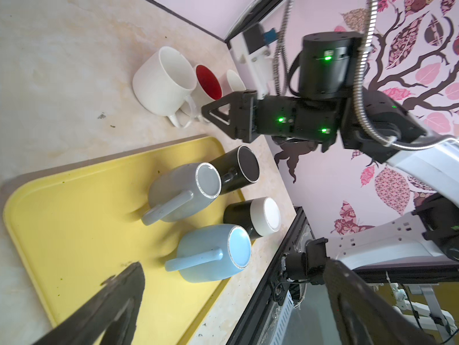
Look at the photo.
Q1. To tap the red-lined mug at pixel (208,82) on the edge farthest from the gripper, which edge should the gripper aim for, left or right as seen by the camera?
A1. Left

Q2. For the tray at pixel (75,208) to come late in a sideways sweep across the picture, which side should the sweep start on, right or left?
A2. Right

